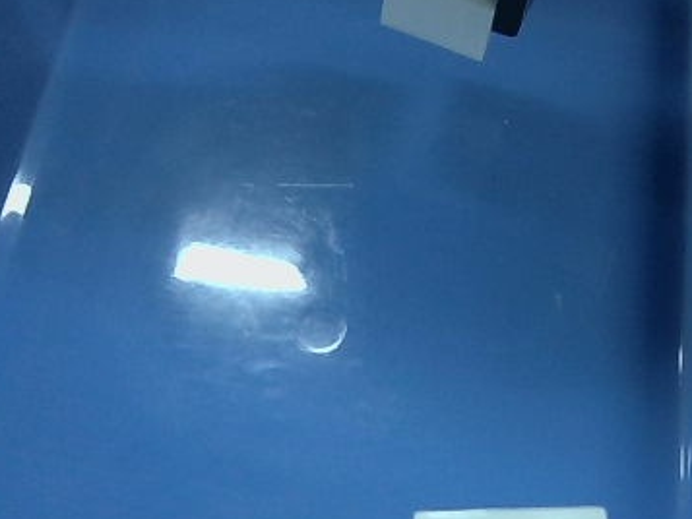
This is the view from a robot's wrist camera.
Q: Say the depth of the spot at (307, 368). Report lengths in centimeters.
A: 26.8 cm
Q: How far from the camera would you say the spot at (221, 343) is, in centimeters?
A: 27.4 cm
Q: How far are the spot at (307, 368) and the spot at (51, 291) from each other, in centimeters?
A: 8.4 cm
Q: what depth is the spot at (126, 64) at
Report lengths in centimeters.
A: 32.4 cm
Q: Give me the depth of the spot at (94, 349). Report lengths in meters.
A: 0.278 m
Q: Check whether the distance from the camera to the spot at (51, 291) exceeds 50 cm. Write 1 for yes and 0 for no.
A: 0
